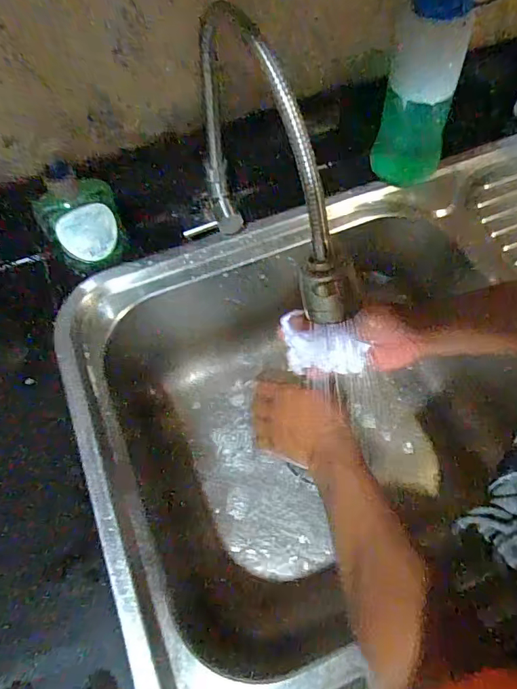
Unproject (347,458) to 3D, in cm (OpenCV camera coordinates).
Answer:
(8.1, 10.4, 42.7)

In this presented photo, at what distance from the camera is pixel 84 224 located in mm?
492

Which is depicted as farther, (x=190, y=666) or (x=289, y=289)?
(x=289, y=289)

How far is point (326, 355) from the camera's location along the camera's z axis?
1.589ft

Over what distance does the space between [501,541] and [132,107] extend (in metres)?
0.50

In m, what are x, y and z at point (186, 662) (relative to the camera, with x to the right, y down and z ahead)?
(-0.059, 0.264, 0.384)

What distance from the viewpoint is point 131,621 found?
15.26 inches

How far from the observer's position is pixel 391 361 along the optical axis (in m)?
0.46

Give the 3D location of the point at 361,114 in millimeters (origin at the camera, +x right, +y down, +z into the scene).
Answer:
(142, -317, 641)

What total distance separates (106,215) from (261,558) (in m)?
0.45

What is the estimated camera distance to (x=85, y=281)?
0.54 m

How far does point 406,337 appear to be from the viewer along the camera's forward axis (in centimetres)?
44.5

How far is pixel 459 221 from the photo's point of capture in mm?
592

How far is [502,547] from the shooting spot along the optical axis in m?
0.26

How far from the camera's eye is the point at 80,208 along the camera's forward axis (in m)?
0.47

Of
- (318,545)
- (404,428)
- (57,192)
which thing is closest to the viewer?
(57,192)

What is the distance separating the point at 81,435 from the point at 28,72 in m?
0.34

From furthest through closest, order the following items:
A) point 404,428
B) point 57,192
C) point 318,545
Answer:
1. point 404,428
2. point 318,545
3. point 57,192

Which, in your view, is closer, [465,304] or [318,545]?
[465,304]

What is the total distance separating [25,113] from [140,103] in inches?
4.41

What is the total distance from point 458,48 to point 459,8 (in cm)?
7.7

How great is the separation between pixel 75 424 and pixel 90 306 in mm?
139

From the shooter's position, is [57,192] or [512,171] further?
[512,171]
